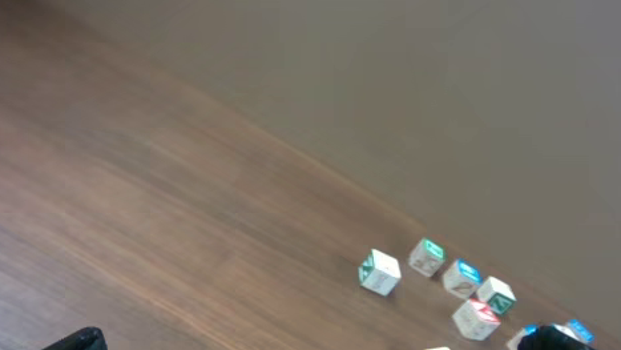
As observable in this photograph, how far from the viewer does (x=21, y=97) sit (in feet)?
1.365

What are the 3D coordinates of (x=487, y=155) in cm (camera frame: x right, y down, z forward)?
(24.2, -2.7, 58.4)

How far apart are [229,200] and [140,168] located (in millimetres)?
90

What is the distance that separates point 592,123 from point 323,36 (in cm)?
36.3

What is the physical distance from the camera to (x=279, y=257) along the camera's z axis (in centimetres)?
40.4

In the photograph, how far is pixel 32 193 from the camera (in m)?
0.323

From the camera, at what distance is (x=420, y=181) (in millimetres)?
619

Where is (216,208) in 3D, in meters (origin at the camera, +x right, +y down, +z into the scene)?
(-0.091, 0.032, 0.419)

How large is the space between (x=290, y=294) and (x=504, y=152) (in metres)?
0.375

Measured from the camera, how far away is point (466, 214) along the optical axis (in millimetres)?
621

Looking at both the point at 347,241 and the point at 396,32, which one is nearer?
the point at 347,241

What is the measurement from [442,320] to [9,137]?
0.438 m

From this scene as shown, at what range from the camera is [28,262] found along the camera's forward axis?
0.897 ft

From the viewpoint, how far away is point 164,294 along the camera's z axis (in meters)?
0.303

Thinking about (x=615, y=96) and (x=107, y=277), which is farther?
(x=615, y=96)

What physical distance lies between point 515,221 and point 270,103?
39.1 cm

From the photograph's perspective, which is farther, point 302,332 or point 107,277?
point 302,332

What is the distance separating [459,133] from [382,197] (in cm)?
14.2

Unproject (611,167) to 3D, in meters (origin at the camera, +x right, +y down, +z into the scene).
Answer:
(0.396, -0.011, 0.554)

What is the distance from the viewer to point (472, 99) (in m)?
0.564

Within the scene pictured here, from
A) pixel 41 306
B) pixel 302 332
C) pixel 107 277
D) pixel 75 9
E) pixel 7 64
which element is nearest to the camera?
pixel 41 306

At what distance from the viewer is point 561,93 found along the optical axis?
0.537m

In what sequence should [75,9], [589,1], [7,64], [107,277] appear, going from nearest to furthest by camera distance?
[107,277] < [7,64] < [589,1] < [75,9]
